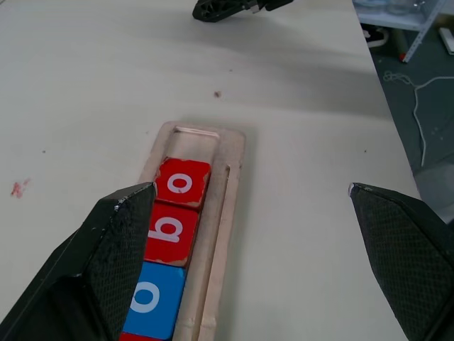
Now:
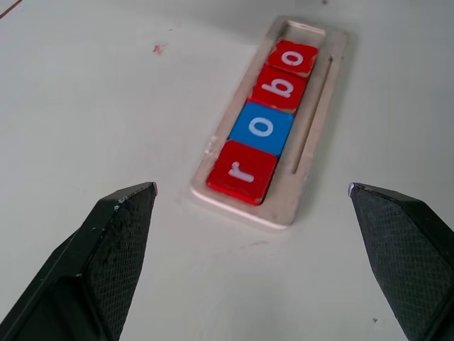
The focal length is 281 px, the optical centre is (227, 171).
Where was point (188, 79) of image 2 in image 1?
[52, 232]
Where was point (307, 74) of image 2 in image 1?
[199, 203]
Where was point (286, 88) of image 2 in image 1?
[174, 229]
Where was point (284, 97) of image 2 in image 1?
[173, 243]
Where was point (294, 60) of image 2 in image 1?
[182, 185]
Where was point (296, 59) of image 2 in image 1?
[185, 183]
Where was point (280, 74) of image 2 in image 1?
[166, 210]
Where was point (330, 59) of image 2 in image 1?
[228, 169]
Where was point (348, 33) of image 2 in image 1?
[244, 131]
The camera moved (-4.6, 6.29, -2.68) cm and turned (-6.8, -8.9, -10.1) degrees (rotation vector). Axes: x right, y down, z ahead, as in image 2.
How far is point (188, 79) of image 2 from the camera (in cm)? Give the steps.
In image 1: (52, 232)
Lens distortion: small
Without the rotation = (52, 232) rotated by (6.8, 8.9, 10.1) degrees = (105, 170)
Shift in y = 170 - 79 = 91 px
Pixels from centre = 170 - 171 = -1 px
Depth = (focal length * move down - pixels from centre * move ahead) / shift = (281 * 6.29 - (-1) * (-2.68)) / 91 = (1767.49 - 2.68) / 91 = 1764.81 / 91 = 19.4 cm
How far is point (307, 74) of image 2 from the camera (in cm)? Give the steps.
In image 1: (199, 203)
Lens distortion: small
Without the rotation = (199, 203) rotated by (6.8, 8.9, 10.1) degrees = (240, 168)
Shift in y = 168 - 74 = 94 px
Pixels from centre = 168 - 171 = -3 px
Depth = (focal length * move down - pixels from centre * move ahead) / shift = (281 * 6.29 - (-3) * (-2.68)) / 94 = (1767.49 - 8.04) / 94 = 1759.45 / 94 = 18.7 cm
